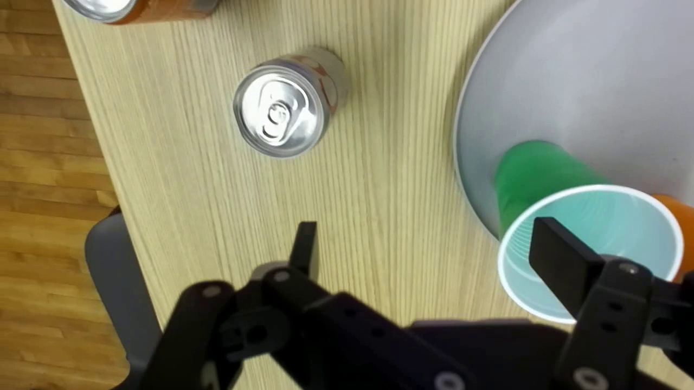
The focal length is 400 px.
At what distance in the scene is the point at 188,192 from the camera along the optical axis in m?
0.38

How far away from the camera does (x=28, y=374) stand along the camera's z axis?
5.543 ft

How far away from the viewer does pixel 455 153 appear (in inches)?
12.20

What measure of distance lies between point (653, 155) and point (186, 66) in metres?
0.38

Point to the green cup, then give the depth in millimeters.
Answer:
(610, 225), 239 millimeters

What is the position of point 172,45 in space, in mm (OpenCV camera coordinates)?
(-145, -123, 326)

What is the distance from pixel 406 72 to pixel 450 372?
0.881ft

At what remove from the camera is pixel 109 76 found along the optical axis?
0.34 m

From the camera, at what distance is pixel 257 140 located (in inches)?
9.00

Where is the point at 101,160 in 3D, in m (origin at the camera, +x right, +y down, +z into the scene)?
(-0.756, -0.107, 1.209)

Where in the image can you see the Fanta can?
[148, 11]

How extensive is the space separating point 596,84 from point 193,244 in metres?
0.38

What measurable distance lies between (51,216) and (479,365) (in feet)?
5.25

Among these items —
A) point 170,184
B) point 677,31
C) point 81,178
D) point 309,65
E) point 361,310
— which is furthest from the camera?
point 81,178

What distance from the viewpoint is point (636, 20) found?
10.57 inches

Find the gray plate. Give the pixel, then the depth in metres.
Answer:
[591,87], 0.289 metres

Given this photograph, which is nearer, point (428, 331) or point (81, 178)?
point (428, 331)

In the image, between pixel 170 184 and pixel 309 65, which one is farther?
pixel 170 184

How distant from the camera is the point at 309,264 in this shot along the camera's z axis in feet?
0.42

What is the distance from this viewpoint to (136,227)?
398mm
